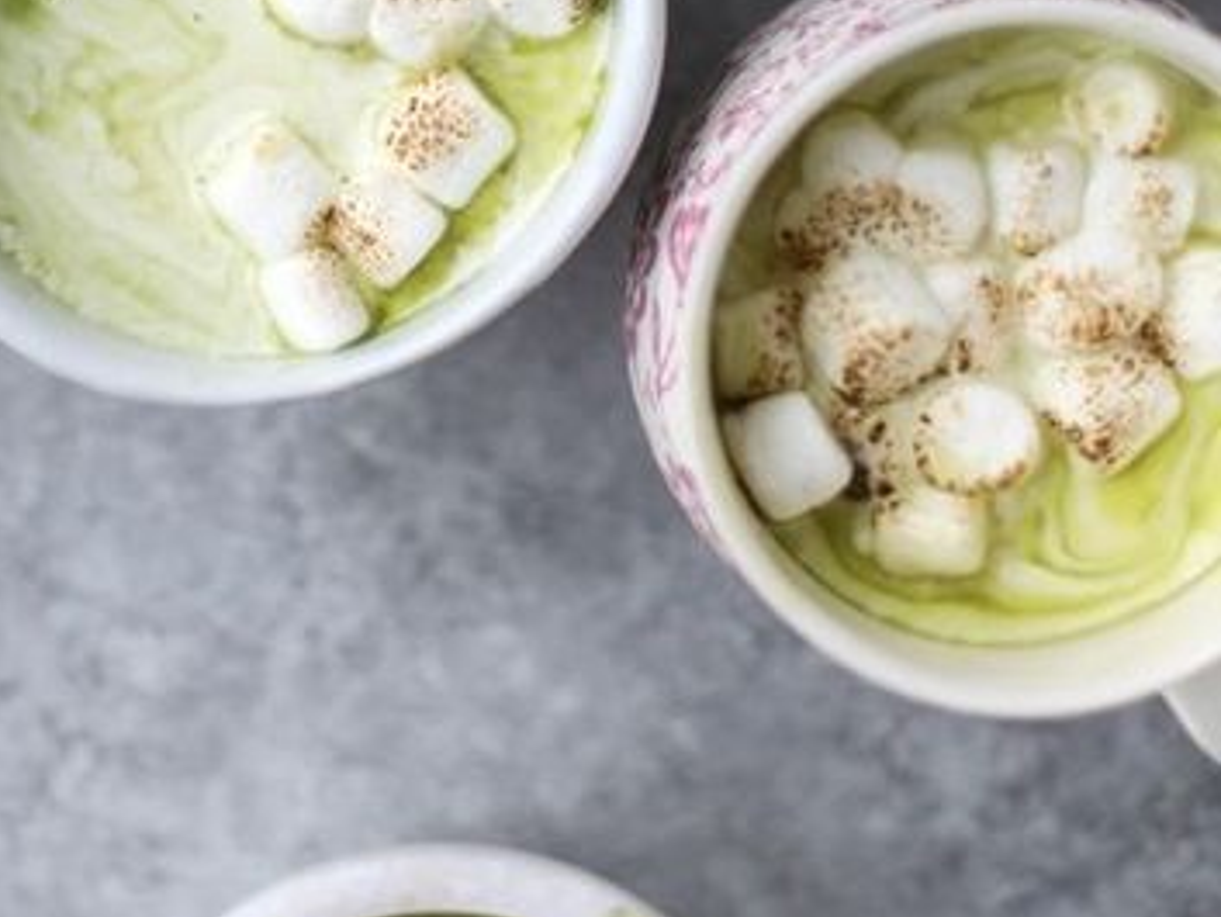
sensor-to-green matcha drink near (261,5) distance:
56 cm
